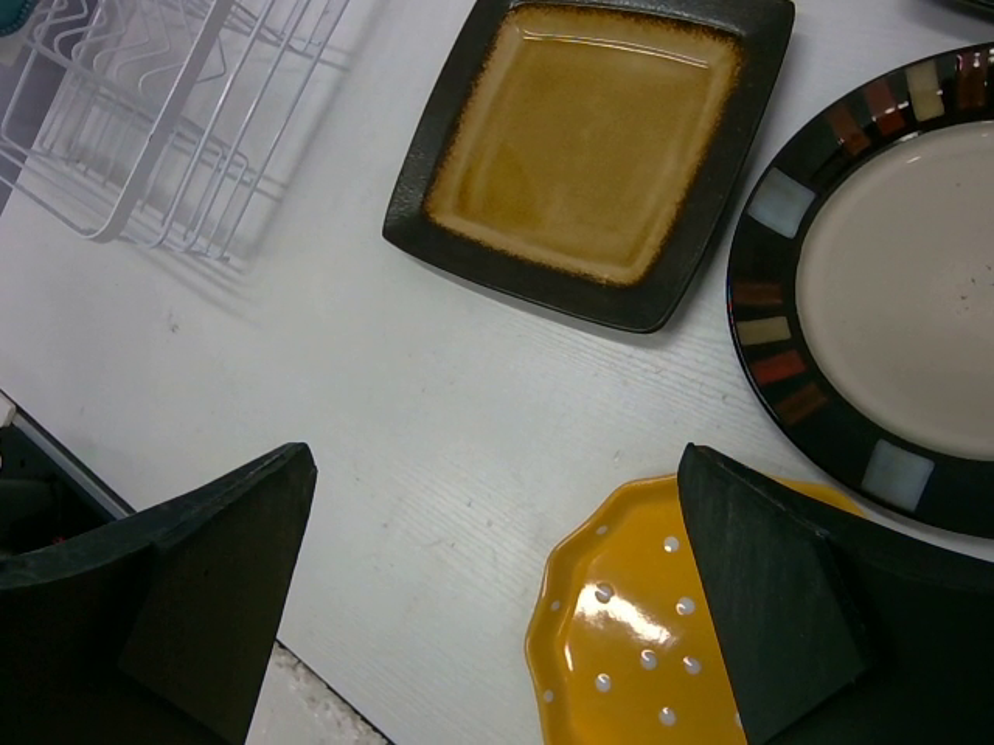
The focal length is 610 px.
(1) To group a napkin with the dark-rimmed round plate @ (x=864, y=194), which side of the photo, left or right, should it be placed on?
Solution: Right
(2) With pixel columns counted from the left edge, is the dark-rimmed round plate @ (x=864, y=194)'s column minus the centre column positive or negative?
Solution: Positive
